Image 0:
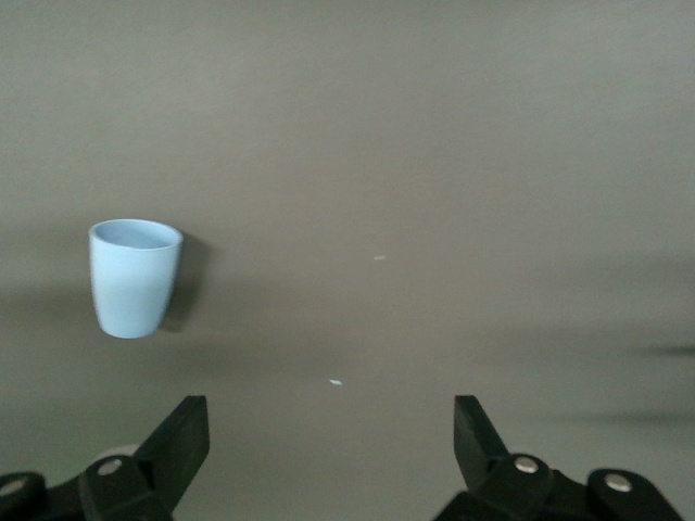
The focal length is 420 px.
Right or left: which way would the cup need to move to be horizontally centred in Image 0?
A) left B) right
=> B
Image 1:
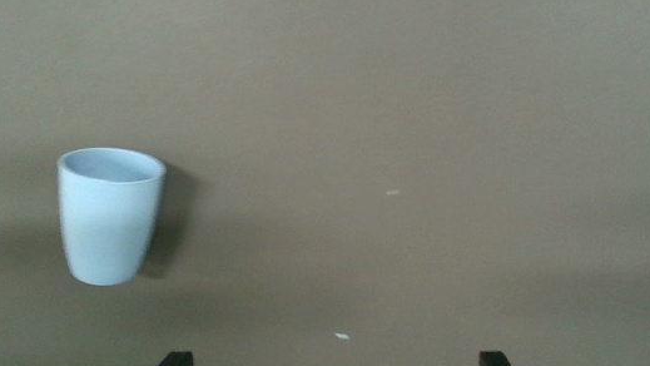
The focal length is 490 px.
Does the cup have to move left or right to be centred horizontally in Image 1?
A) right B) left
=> A
